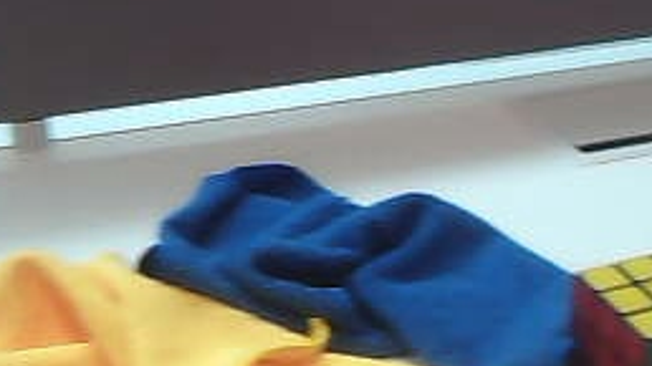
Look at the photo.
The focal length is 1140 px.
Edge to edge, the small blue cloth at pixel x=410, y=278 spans 0.072 meters.
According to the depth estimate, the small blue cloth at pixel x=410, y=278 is 0.539 meters from the camera.
